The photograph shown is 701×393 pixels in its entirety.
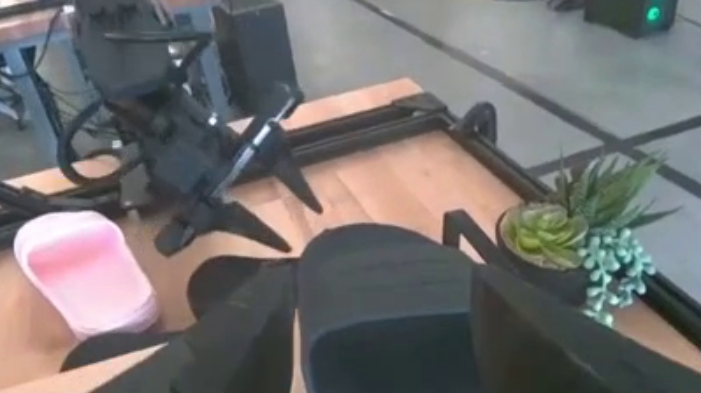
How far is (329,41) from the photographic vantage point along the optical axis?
3.557 meters

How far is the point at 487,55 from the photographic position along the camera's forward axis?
122.20 inches

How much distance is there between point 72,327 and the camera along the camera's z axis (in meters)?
0.514

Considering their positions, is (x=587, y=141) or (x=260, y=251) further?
(x=587, y=141)

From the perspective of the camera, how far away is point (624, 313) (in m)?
0.468

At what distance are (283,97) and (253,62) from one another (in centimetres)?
229.4

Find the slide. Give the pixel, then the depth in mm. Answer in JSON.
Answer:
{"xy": [389, 346], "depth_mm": 235}

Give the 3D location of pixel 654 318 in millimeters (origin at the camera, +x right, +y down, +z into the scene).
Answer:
(248, 100, 459)

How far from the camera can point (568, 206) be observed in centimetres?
47.0

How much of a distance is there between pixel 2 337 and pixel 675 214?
1871mm

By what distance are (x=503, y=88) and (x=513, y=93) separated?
82mm

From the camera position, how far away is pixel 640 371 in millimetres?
64

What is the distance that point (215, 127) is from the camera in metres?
0.470

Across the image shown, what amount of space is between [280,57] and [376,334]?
262.6cm

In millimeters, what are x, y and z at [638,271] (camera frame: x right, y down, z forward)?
(230, 60, 450)

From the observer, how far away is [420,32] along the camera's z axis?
11.575ft

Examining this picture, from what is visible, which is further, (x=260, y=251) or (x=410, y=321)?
(x=260, y=251)

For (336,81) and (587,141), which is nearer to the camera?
(587,141)
